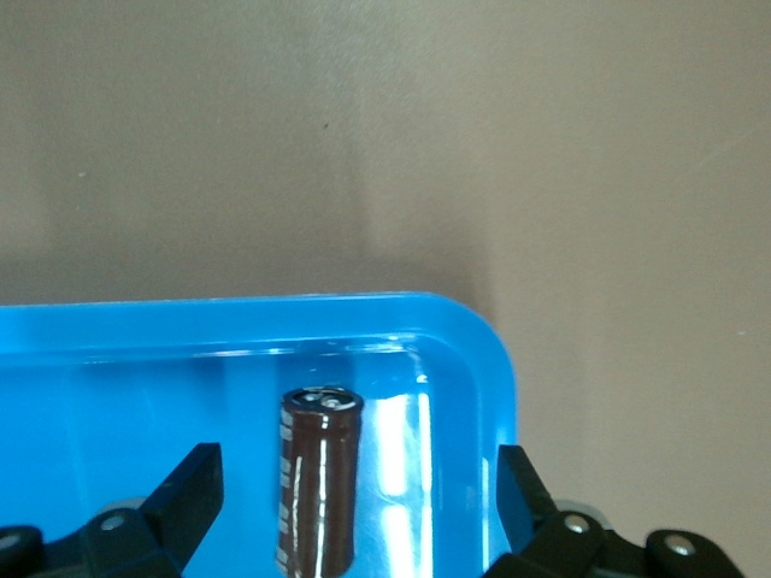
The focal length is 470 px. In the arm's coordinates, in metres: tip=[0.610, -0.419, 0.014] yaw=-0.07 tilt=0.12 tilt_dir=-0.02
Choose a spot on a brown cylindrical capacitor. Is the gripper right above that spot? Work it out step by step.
Brown cylindrical capacitor: at (319, 416)
Going straight down, the gripper lands at: (360, 470)
Error right in the picture: about -0.013 m
Error up in the picture: about 0.023 m
Picture right, in the arm's axes = (cos(yaw), sin(yaw)) = (cos(-0.07), sin(-0.07)) = (0.998, -0.070)
Picture up, in the arm's axes = (-sin(yaw), cos(yaw)) = (0.070, 0.998)
Move = error right * picture right + error up * picture up = -0.013 * (0.998, -0.070) + 0.023 * (0.070, 0.998) = (-0.011, 0.024) m
New position = tip + move = (0.610, -0.419) + (-0.011, 0.024) = (0.599, -0.395) m
Length of the move = sqrt((-0.011)^2 + 0.024^2) = 0.026 m
Lined up (within 0.02 m)? 0.026 >= 0.02, so no
